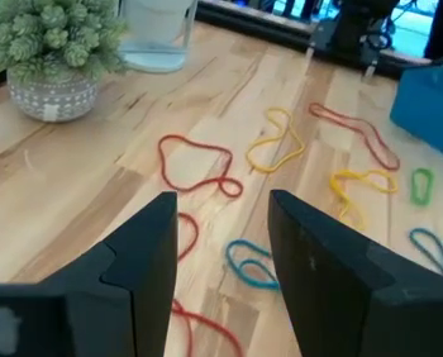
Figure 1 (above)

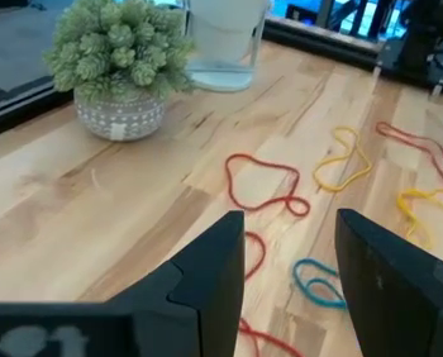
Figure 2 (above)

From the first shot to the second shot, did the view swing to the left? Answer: yes
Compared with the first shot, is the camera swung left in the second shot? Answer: yes
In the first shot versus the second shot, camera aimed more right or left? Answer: right
